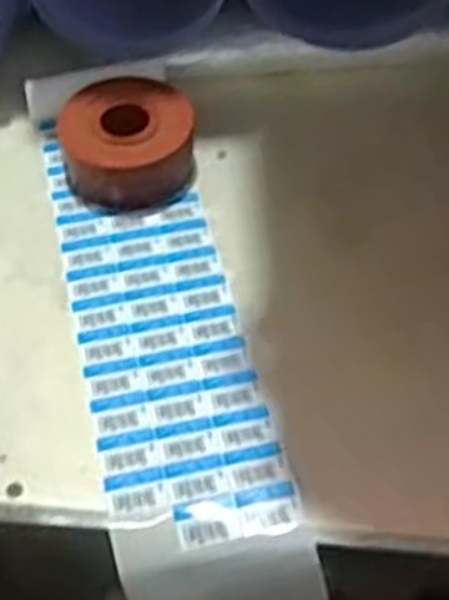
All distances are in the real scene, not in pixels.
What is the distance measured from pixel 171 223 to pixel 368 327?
0.524 feet

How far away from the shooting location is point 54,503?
1.946 feet

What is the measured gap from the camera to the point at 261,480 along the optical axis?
602mm

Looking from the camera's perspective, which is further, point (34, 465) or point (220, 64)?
point (220, 64)

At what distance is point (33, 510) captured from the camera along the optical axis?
0.592 metres

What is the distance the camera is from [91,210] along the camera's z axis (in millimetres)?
738

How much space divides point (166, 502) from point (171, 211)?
23.0 centimetres

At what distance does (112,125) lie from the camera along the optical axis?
73.2 centimetres

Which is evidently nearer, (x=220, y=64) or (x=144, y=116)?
(x=144, y=116)

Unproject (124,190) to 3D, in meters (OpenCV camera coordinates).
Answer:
(-0.073, -0.080, 0.718)

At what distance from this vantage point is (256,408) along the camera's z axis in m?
0.632

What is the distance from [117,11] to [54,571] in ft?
1.770

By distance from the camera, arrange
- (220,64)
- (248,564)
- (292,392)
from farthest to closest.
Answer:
(220,64)
(292,392)
(248,564)

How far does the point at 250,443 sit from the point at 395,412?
0.095 m

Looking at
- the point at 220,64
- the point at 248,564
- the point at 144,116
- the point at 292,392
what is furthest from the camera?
the point at 220,64

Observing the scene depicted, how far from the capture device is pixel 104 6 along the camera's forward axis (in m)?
0.792

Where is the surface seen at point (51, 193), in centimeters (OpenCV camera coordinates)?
(-13.1, -8.0, 74.5)

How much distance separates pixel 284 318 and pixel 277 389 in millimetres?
52

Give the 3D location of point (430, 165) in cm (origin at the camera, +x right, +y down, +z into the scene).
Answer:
(15.5, -10.3, 77.0)

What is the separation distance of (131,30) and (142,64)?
31mm

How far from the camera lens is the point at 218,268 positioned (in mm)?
702

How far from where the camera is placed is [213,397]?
0.639 meters
